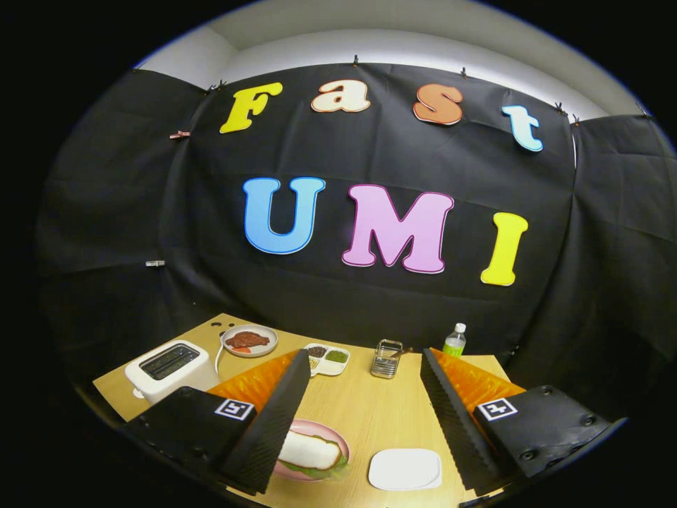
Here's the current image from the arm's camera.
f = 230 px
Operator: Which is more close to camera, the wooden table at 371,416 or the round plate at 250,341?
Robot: the wooden table
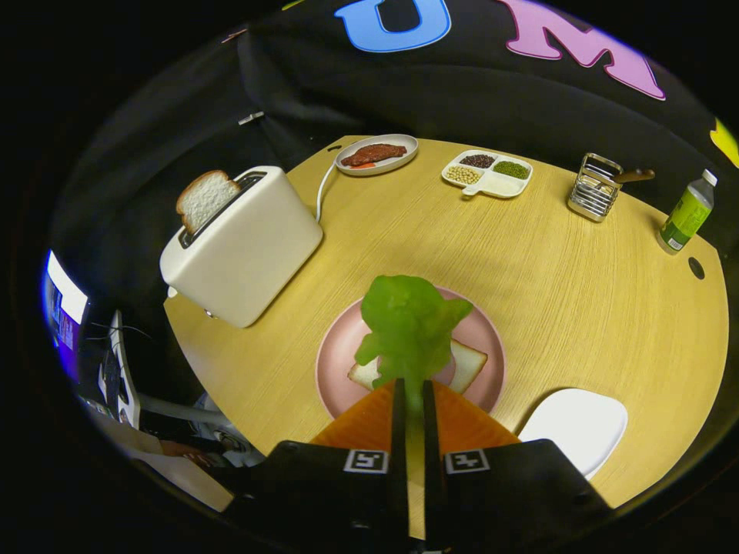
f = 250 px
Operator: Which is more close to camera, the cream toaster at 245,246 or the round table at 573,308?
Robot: the round table
